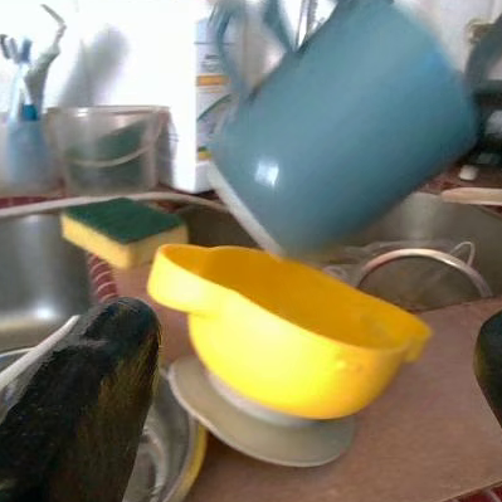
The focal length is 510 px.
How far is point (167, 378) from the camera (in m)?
0.251
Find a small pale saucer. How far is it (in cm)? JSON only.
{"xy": [256, 427], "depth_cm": 22.2}
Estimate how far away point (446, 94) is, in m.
0.180
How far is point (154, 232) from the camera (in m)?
0.417
